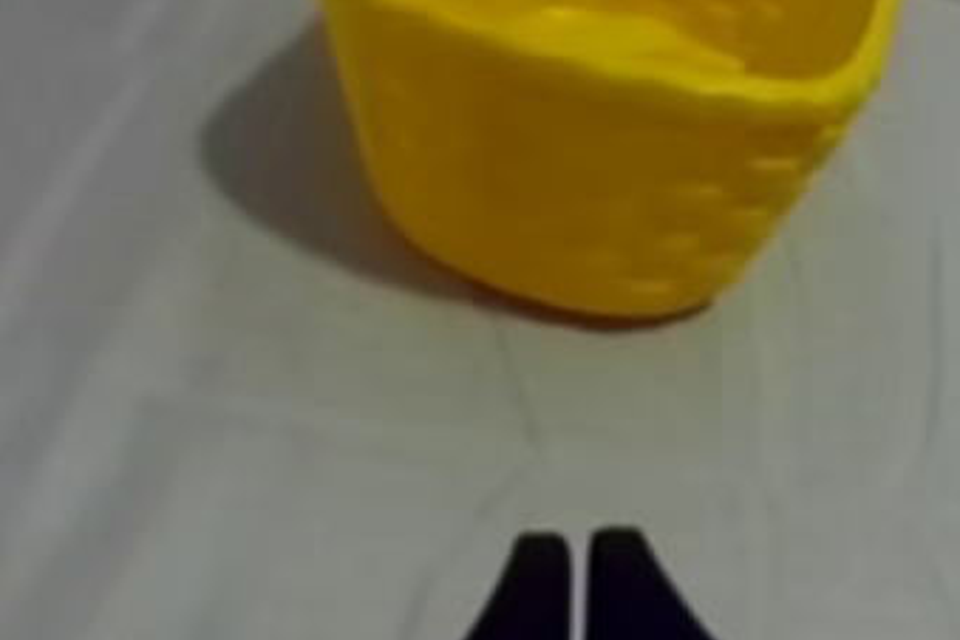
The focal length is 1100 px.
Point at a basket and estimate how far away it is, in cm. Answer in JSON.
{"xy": [607, 140], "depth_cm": 31.1}
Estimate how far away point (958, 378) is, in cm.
40.3
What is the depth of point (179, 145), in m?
0.428
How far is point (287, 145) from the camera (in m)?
0.438
